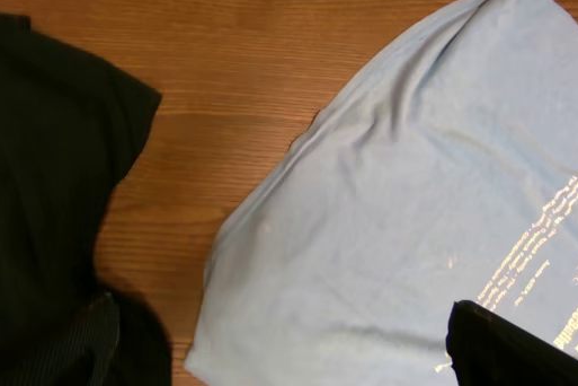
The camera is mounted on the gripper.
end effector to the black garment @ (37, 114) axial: 24.7 centimetres.
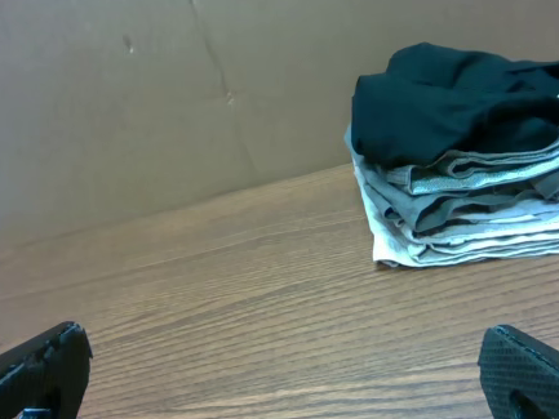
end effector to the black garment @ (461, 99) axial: 28.4 centimetres.
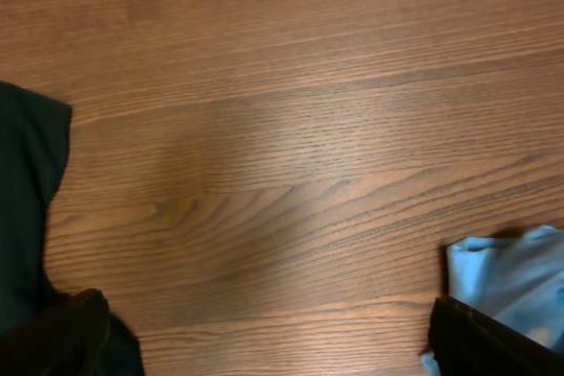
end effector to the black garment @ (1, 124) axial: 23.1 centimetres.
